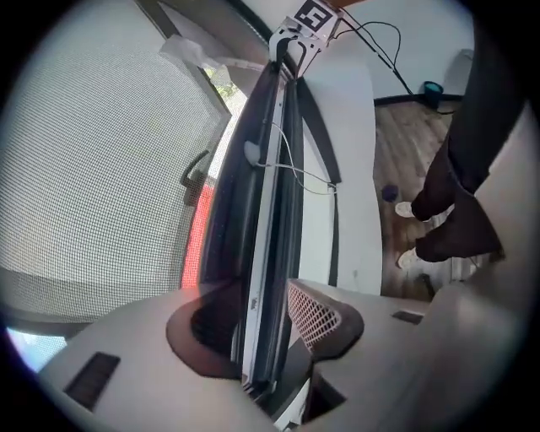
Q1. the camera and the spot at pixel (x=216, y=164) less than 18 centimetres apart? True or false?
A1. False

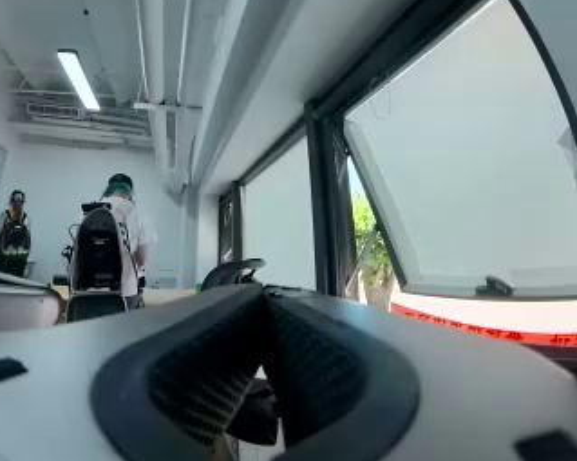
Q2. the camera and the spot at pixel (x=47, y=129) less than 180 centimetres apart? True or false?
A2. False

